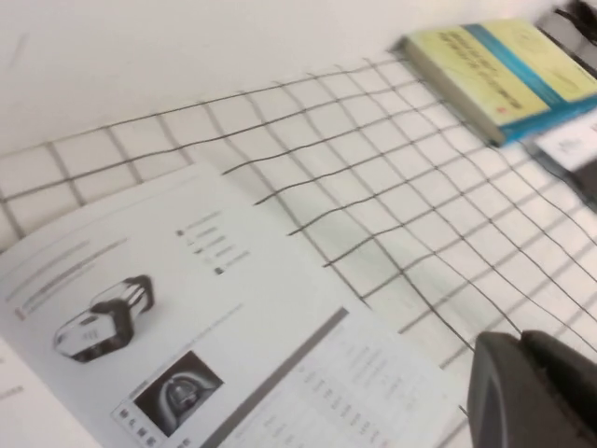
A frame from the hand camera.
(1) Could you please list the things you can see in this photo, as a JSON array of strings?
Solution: ["printed sheet of paper", "white cloth with dark grid lines", "yellow and blue book-like object", "black and white object at the right edge", "dark gripper part", "edge of another white sheet"]
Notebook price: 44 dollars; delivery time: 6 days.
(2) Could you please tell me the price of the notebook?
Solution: The notebook's price is 44 dollars.
(3) how far away is the spot at pixel <56, 387> from the camera in this shot
[centimeters] A rough figure will do.
Solution: 33
(4) Less than 47 cm from the camera: is that where the yellow book near <500, 79> is? Write 1 for yes and 0 for no.
Solution: 0
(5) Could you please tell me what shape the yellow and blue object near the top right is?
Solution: It is a rectangular block, like a thick book.
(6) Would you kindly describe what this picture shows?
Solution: The picture shows a printed sheet with text and grey images lying on a white cloth with a dark grid pattern, with a yellow and blue book-like object near the top right and a dark gripper part at the bottom right.
(7) i need the depth for the spot at pixel <551, 164>
[centimeters] A rough figure will do.
Solution: 67
